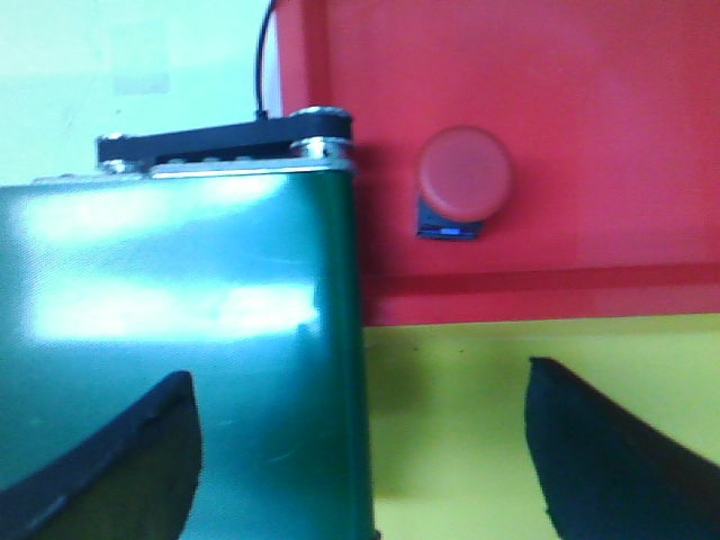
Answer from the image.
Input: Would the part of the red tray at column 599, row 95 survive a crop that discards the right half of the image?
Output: no
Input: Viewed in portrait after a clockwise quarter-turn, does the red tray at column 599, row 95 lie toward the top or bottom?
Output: bottom
